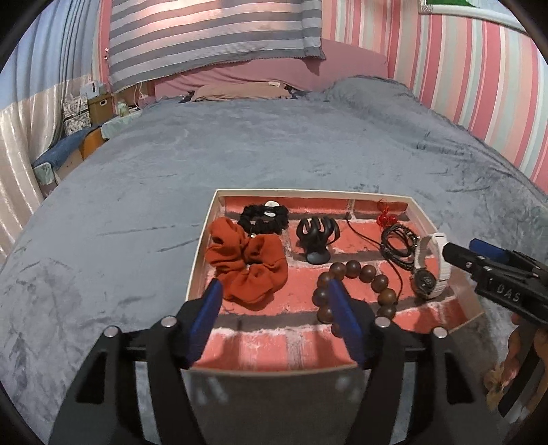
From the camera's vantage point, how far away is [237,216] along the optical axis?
0.299 meters

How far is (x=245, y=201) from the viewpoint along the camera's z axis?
1.001 ft

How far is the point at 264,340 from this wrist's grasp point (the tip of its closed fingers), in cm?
8.3

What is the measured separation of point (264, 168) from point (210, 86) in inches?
51.22

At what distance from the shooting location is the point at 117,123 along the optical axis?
3.783 ft

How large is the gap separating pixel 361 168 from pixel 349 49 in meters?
1.612

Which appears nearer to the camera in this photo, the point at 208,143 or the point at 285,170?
the point at 285,170

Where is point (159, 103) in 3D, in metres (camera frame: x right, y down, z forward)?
(-0.757, -0.793, 1.069)

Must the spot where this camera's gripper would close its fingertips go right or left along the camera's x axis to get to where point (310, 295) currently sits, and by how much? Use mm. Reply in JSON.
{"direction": "right", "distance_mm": 38}

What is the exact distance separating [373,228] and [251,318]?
0.221 meters

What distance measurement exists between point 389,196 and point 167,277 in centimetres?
34.7

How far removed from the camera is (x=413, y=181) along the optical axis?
1.446 feet

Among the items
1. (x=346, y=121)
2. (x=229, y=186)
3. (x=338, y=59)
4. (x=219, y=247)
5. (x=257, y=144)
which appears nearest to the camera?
(x=219, y=247)

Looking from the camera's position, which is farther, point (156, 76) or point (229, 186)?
point (156, 76)

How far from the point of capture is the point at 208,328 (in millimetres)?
85

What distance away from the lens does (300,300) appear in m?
0.207

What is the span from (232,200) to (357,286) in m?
0.205

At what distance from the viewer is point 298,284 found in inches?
8.74

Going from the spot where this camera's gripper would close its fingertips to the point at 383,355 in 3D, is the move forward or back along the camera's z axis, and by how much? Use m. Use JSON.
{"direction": "back", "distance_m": 0.077}

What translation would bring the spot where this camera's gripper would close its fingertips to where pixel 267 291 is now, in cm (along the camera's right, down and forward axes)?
(-0.6, 2.3, 4.8)

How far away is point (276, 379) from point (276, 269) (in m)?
0.107

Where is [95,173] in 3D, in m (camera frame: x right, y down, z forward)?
(-0.481, -0.137, 0.404)

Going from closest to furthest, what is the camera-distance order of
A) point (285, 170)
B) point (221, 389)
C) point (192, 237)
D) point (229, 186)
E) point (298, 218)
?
point (221, 389)
point (192, 237)
point (298, 218)
point (229, 186)
point (285, 170)

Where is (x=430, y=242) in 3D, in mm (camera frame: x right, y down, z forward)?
(186, 21, 202)

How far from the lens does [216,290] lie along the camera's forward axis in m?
0.104

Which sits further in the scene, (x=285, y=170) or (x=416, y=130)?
(x=416, y=130)

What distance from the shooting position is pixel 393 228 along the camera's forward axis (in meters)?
0.280
